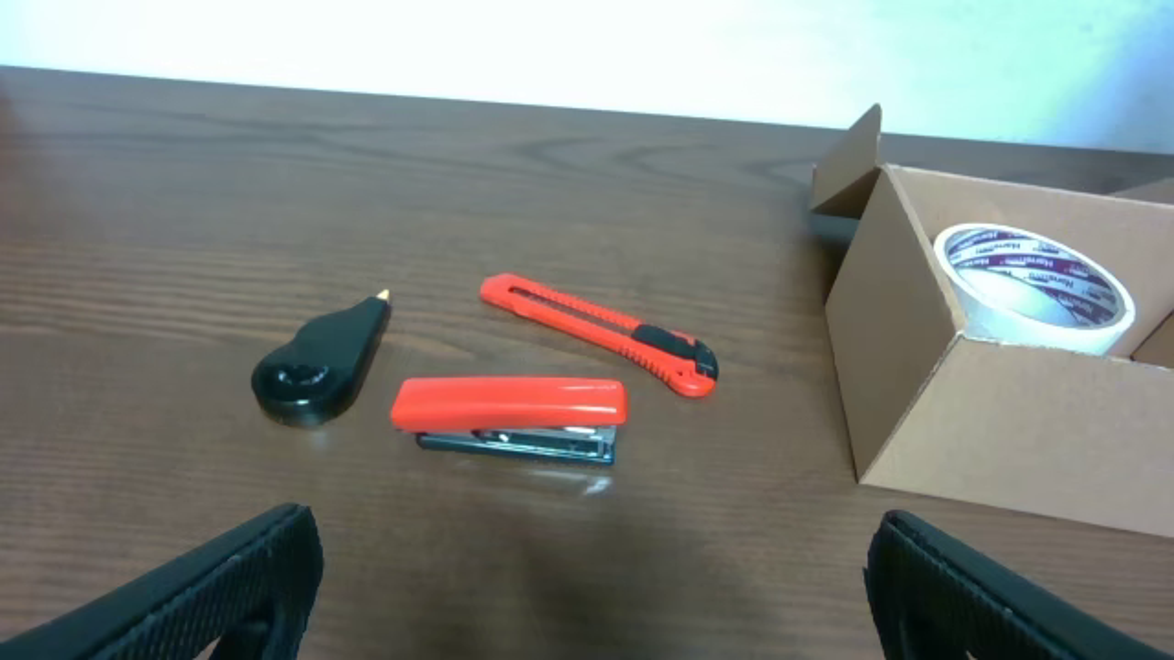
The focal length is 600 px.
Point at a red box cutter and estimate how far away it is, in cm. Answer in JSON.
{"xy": [670, 354], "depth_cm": 31.9}
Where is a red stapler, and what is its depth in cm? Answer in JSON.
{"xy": [503, 415], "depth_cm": 25.6}
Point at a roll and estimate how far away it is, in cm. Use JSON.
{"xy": [1041, 296], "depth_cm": 28.6}
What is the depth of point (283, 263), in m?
0.37
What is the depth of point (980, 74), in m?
0.56
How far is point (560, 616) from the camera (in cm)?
22.6
